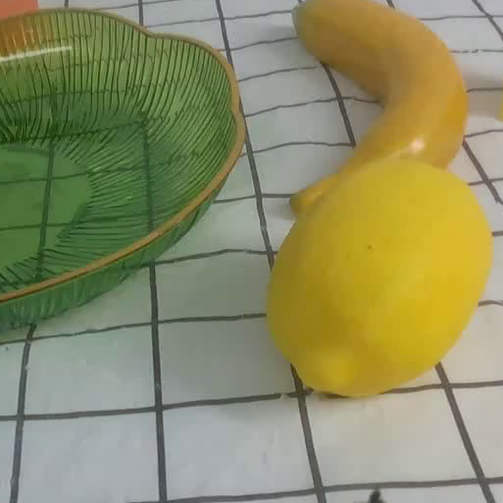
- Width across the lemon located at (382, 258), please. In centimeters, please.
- 7.3 cm
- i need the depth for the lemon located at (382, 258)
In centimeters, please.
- 25.7 cm
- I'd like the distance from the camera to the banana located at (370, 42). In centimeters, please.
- 42.0 cm
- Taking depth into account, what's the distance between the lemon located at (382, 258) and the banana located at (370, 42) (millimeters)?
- 206 mm
